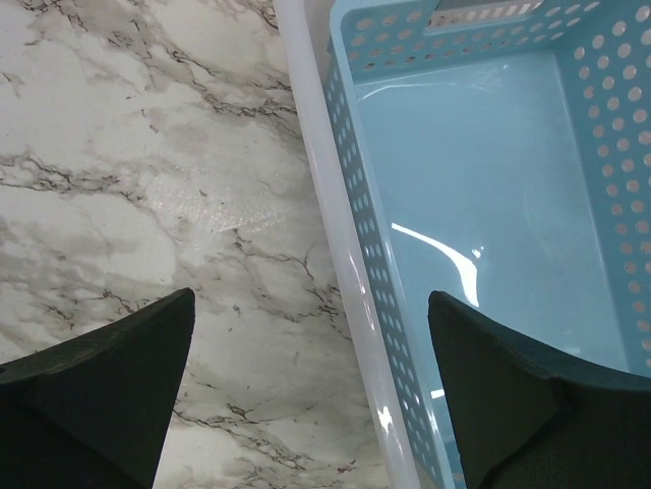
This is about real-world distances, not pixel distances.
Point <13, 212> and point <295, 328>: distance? Looks like 19.6 centimetres.
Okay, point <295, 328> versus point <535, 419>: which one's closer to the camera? Point <535, 419>.
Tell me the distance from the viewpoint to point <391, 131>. The camera is 29.4 centimetres from point <391, 131>.
